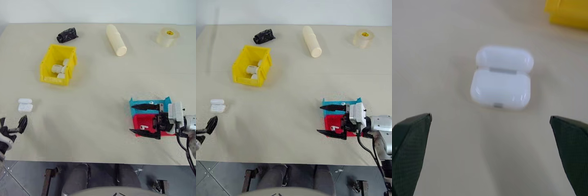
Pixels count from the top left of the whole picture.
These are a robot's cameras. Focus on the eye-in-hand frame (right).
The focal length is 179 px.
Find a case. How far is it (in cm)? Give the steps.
Location: (501, 79)
Opposite edges: (473, 73), (530, 80)
Size in pixels = √((530 - 473)² + (80 - 73)²) = 57 px
Real size ≈ 5.4 cm
Depth = focal length · real size / size in pixels = 179 · 5.4 / 57 = 17.0 cm
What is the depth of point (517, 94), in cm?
15.8
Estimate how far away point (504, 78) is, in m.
0.17
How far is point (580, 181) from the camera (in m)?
0.07
